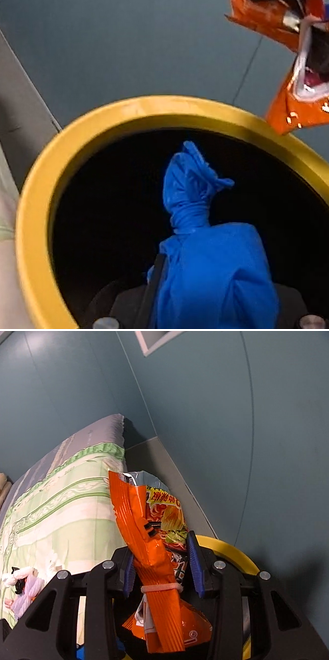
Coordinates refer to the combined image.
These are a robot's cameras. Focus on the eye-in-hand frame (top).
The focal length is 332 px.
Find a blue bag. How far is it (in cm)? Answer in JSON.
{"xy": [215, 300], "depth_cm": 8.4}
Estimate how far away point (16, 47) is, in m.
1.135
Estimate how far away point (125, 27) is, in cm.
58.8
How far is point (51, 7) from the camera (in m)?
0.809
